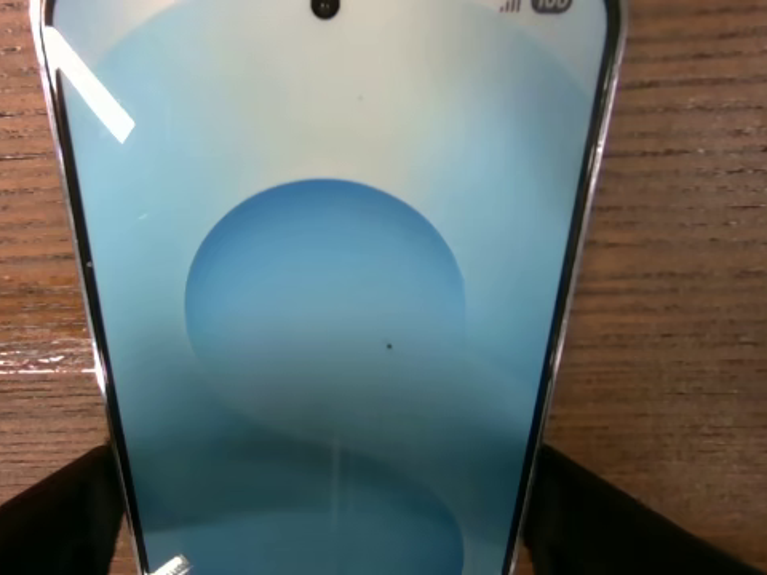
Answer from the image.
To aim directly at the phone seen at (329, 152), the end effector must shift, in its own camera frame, up.
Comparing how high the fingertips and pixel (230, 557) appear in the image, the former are higher.
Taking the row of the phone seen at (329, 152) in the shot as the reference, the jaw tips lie below it.
